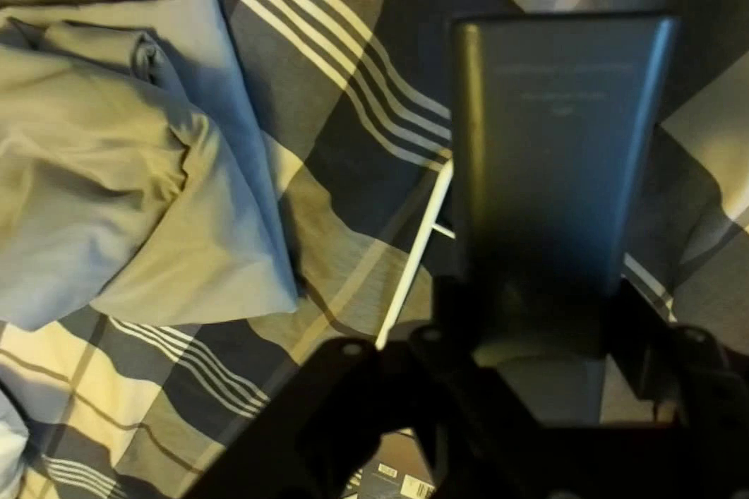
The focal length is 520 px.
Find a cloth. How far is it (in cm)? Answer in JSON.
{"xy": [129, 233], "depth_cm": 30.3}
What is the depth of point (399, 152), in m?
0.280
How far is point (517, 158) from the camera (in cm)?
12.4
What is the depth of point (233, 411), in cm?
46.1
